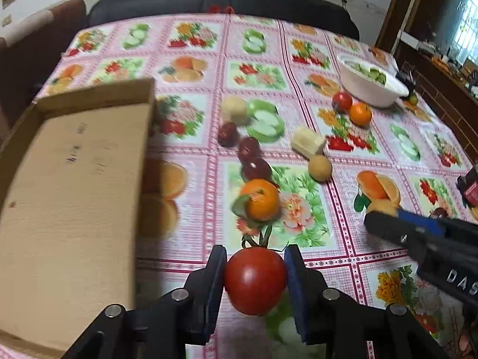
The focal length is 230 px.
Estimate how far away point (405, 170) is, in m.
0.271
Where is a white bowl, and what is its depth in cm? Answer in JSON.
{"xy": [359, 85], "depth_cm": 32.4}
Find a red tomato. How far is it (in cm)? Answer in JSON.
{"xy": [254, 271], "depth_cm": 9.7}
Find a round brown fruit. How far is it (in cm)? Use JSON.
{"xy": [228, 134], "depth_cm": 23.2}
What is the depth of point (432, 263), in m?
0.085
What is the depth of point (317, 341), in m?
0.064
